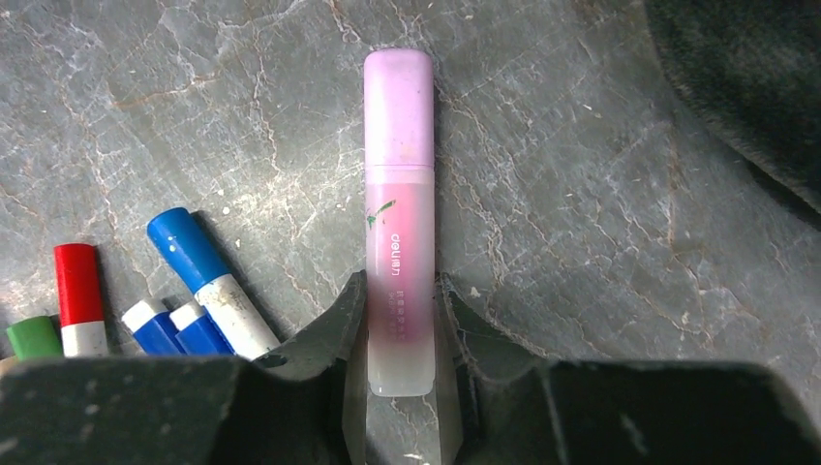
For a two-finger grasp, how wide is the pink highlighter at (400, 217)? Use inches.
0.9
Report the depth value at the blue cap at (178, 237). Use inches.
5.8
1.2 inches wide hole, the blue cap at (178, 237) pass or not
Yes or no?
yes
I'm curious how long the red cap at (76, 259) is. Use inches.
1.2
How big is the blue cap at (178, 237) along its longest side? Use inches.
1.2
